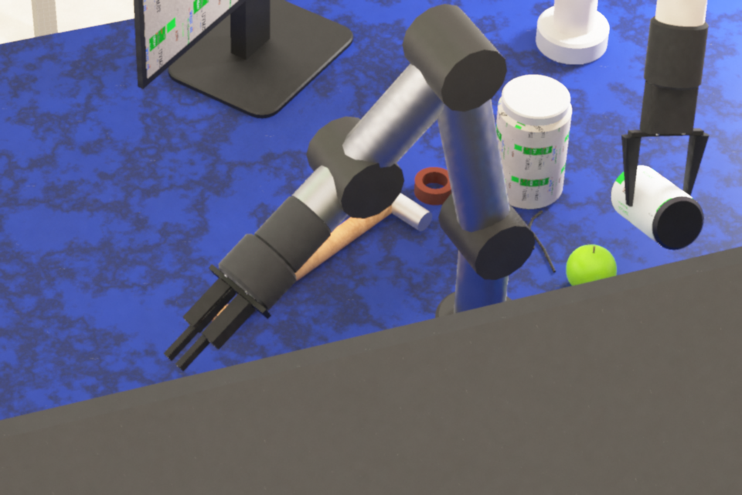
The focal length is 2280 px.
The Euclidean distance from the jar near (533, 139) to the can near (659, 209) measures 0.20 metres.
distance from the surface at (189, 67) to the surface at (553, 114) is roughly 0.53 metres
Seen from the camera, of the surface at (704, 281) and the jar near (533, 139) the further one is the jar near (533, 139).
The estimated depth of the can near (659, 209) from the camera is 2.62 metres.
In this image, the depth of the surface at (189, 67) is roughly 2.99 metres.
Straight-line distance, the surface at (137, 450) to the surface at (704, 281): 0.53 metres.
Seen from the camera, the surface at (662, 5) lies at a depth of 2.59 metres.
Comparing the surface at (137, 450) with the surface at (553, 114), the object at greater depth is the surface at (553, 114).
